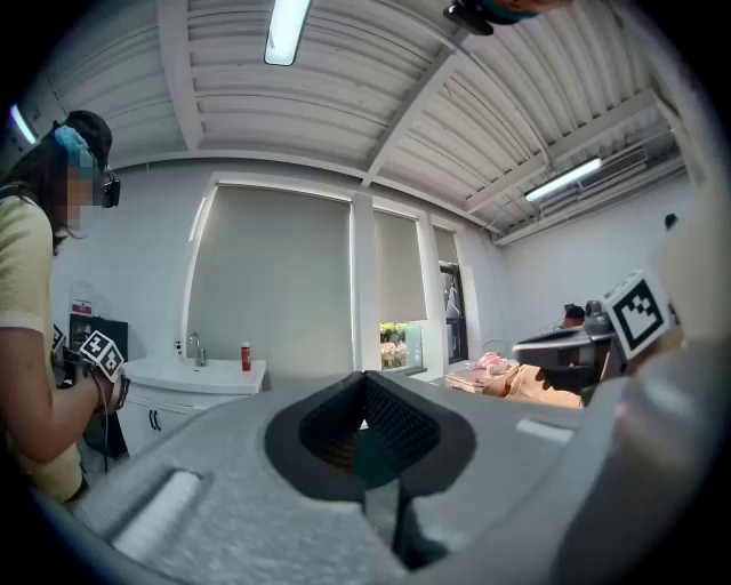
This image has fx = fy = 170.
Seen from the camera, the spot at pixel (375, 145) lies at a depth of 5.0 feet.
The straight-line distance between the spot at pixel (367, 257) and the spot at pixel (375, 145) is 4.0 feet.
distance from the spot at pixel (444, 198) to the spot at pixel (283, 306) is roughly 8.3 feet
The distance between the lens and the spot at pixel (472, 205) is 7.5 feet.
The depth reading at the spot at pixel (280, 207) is 5.2 feet.
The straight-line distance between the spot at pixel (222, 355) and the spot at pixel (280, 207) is 5.0 feet.
